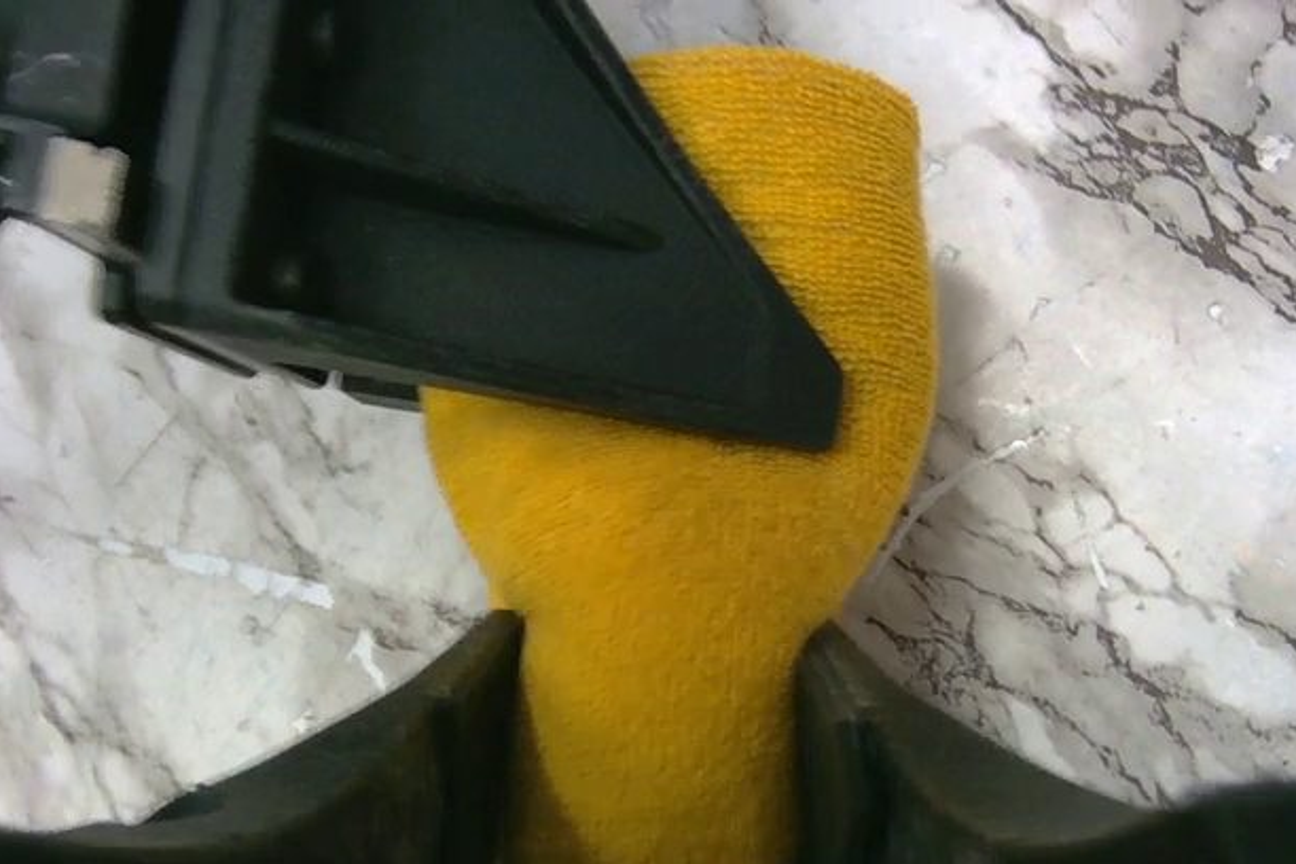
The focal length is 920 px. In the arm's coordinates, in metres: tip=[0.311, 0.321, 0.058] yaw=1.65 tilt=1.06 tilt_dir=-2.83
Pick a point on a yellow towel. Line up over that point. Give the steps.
Yellow towel: pixel (674, 549)
Where the gripper would land: (655, 627)
Gap right in the image ≈ 0.016 m
Gap up in the image ≈ 0.010 m
Image right, in the arm's axes = (cos(yaw), sin(yaw)) = (cos(1.65), sin(1.65)) = (-0.079, 0.997)
Image up, in the arm's axes = (-sin(yaw), cos(yaw)) = (-0.997, -0.079)
Move = gap right * image right + gap up * image up = 0.016 * (-0.079, 0.997) + 0.010 * (-0.997, -0.079) = (-0.011, 0.015) m
Target = tip + move = (0.311, 0.321) + (-0.011, 0.015) = (0.300, 0.336) m
Length of the move = sqrt((-0.011)^2 + 0.015^2) = 0.019 m
Lined up before the move (within 0.02 m)? 0.019 < 0.02, so yes
